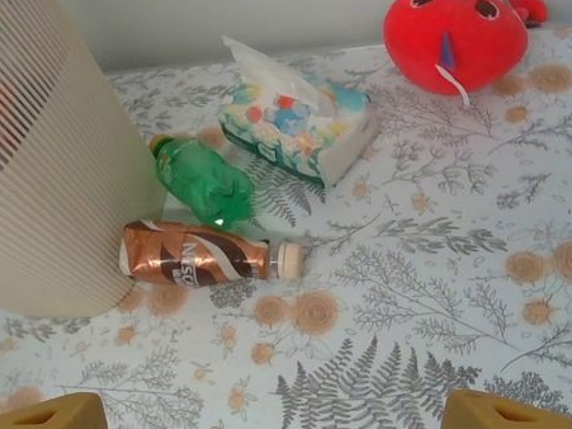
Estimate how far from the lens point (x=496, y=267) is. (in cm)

41 centimetres

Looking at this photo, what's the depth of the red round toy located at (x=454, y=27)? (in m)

0.44 metres

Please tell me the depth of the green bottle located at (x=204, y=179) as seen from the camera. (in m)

0.48 metres

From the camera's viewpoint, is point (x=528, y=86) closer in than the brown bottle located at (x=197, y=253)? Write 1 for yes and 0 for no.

0

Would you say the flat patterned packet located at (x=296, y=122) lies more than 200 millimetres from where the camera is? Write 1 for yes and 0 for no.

1

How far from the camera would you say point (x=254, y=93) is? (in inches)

20 inches

